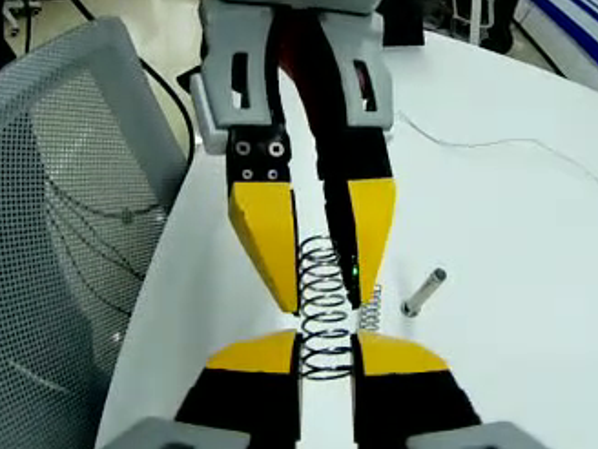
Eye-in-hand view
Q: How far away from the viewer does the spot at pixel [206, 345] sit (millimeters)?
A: 264
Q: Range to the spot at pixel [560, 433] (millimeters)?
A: 241
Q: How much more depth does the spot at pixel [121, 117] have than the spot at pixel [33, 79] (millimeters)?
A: 90
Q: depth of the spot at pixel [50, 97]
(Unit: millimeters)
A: 229
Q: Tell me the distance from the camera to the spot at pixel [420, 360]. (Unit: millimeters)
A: 92
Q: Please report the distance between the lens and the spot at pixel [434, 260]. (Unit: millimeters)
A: 345
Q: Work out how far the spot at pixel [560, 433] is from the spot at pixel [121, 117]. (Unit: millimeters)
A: 469
